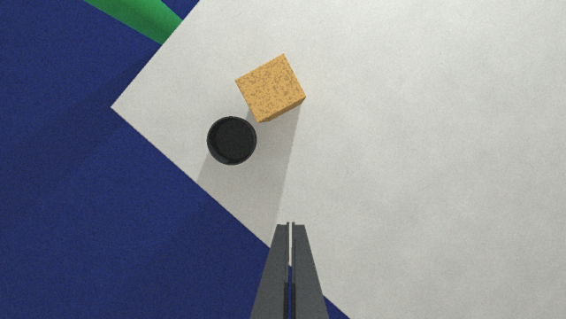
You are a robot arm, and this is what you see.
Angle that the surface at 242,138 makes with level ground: 0 deg
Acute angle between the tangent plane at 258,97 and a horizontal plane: 0 deg
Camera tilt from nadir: 6 deg
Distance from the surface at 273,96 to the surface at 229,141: 206 mm
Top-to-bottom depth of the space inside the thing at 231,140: 43 mm
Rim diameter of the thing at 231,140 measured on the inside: 61 mm
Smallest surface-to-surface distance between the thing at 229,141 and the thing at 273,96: 21 mm
